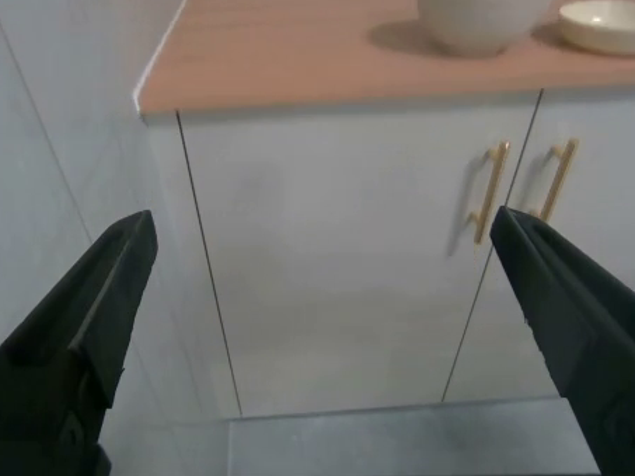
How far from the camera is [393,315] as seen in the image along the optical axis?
72.6cm

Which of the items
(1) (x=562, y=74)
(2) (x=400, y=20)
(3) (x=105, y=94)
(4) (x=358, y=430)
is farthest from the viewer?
(4) (x=358, y=430)

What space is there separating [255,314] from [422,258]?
0.258 m

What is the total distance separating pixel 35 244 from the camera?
242 millimetres

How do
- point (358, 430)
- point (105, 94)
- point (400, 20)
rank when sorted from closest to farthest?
point (105, 94)
point (400, 20)
point (358, 430)

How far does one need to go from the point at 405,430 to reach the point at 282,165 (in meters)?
0.703

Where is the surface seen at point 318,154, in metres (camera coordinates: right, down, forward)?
(0.001, -0.093, 0.516)

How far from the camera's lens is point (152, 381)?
0.443 m

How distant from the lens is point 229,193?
1.752 feet

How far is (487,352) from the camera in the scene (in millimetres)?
819

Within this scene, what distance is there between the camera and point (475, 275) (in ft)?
2.257

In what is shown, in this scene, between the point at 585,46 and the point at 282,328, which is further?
the point at 282,328

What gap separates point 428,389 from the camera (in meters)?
0.883

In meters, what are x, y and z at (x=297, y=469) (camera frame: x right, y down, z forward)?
(-0.040, 0.467, 0.906)

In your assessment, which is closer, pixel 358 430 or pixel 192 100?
pixel 192 100

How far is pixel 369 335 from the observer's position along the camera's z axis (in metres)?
0.751

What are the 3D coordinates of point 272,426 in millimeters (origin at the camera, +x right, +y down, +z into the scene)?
(-96, 402, 960)

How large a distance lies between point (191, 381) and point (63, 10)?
47.4 centimetres

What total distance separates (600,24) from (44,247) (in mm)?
668

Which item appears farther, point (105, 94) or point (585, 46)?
point (585, 46)

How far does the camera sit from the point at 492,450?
941 mm

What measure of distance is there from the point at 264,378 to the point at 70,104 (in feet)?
2.000

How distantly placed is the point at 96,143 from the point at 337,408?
2.350 ft
